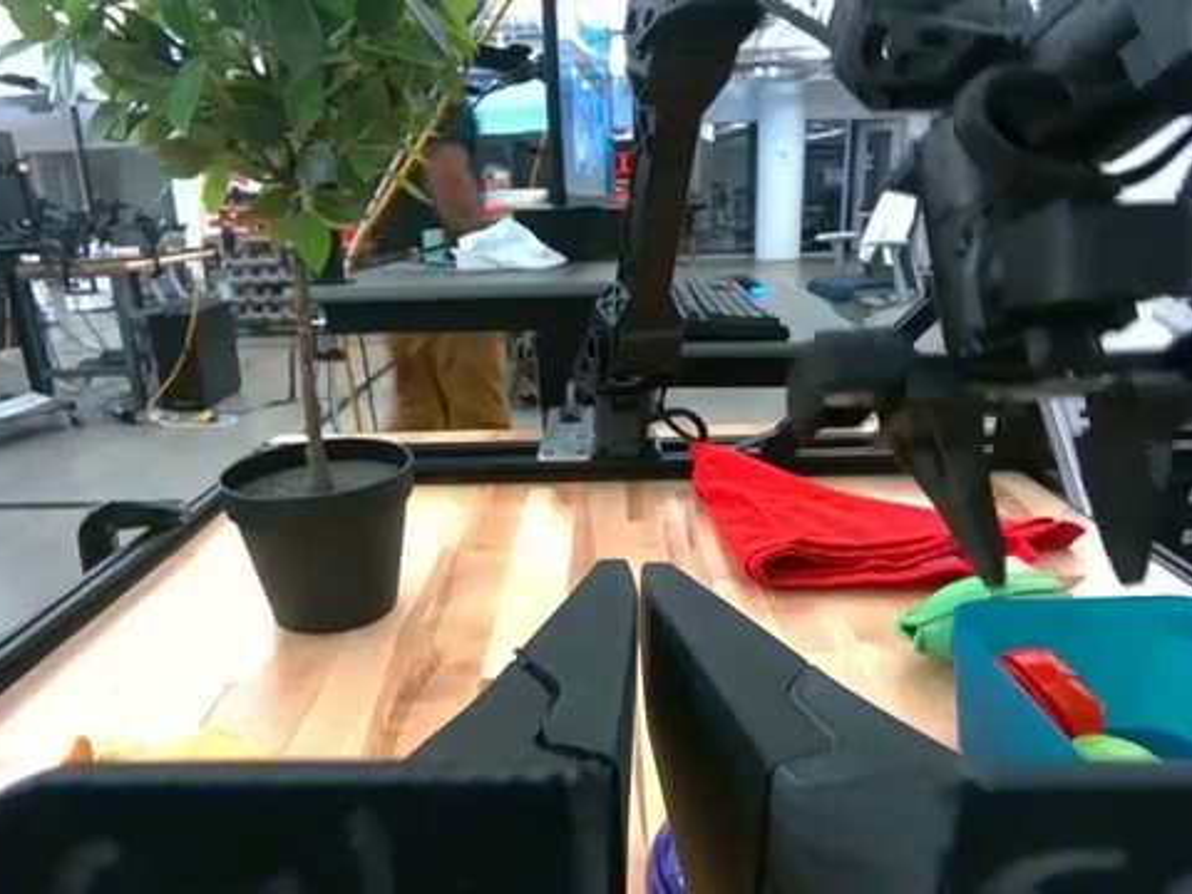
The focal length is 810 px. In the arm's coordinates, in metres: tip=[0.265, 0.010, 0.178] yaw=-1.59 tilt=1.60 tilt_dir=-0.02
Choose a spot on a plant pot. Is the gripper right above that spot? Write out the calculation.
Plant pot: pixel (321, 537)
Spot straight below the gripper: below the image
Offset right in the image ≈ -0.163 m
Offset up in the image ≈ 0.347 m
Image right, in the arm's axes = (cos(yaw), sin(yaw)) = (cos(-1.59), sin(-1.59)) = (-0.019, -1.000)
Image up, in the arm's axes = (-sin(yaw), cos(yaw)) = (1.000, -0.019)
Move = offset right * image right + offset up * image up = -0.163 * (-0.019, -1.000) + 0.347 * (1.000, -0.019) = (0.350, 0.156) m
Target = tip + move = (0.265, 0.010) + (0.350, 0.156) = (0.615, 0.166) m
Distance to move = sqrt(0.350^2 + 0.156^2) = 0.383 m
Lined up (within 0.02 m)? 0.383 >= 0.02, so no
